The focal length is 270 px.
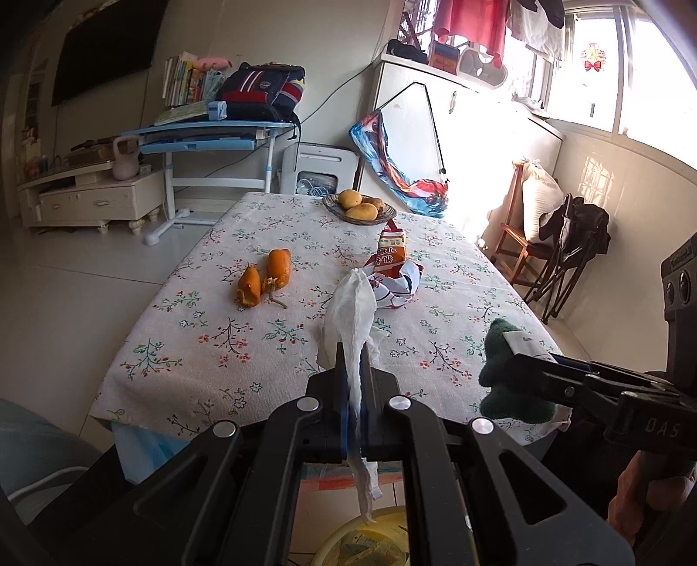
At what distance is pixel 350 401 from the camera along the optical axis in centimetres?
8.4

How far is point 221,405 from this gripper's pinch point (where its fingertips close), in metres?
0.106

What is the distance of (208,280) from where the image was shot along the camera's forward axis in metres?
0.274

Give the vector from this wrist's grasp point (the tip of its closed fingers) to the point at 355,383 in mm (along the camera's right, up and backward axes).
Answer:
(3, 0, 42)

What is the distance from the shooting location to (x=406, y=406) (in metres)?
0.075

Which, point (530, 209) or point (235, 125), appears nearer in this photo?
point (235, 125)

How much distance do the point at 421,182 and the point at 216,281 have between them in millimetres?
1171

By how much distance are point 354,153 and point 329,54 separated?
2.043ft

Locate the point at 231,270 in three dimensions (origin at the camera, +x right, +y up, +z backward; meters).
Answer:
(-0.138, 0.015, -0.299)

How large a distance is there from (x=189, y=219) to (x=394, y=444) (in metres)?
1.602

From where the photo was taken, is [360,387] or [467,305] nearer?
[360,387]

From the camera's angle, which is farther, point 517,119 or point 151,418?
point 517,119

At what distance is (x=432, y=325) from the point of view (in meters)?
0.280

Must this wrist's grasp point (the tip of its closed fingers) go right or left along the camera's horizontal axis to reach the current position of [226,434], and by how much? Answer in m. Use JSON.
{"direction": "left", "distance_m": 0.034}

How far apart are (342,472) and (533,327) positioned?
30.2 cm

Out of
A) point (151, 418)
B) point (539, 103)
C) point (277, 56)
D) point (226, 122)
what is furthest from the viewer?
point (539, 103)

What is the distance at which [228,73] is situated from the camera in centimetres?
100.5

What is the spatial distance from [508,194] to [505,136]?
34.7 centimetres

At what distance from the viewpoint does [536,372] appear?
10.0 centimetres

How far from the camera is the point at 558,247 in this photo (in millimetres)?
946

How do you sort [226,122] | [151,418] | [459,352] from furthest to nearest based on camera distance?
[226,122], [459,352], [151,418]

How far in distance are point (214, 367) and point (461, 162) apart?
4.578ft

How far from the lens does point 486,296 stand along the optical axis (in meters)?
0.350

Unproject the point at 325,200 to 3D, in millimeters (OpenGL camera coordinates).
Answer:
(-42, 165, -516)

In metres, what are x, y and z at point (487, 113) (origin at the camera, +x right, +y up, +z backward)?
(0.721, 0.865, -1.032)

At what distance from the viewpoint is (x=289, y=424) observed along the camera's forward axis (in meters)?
0.068

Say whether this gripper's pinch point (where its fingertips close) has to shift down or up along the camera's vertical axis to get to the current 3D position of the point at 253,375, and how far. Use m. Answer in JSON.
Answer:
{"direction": "down", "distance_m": 0.036}
